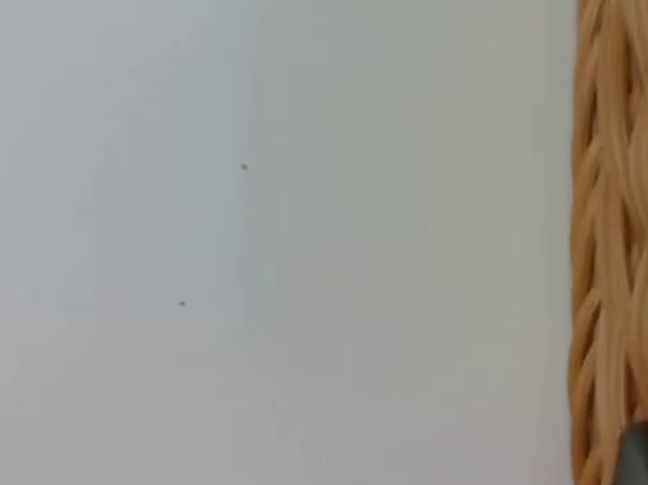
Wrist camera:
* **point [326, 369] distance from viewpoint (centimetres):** 17
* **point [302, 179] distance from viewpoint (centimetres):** 18
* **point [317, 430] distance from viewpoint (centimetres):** 17
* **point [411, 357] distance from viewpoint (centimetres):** 18
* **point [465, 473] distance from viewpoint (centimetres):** 18
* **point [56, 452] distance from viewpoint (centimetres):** 16
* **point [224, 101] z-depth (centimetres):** 17
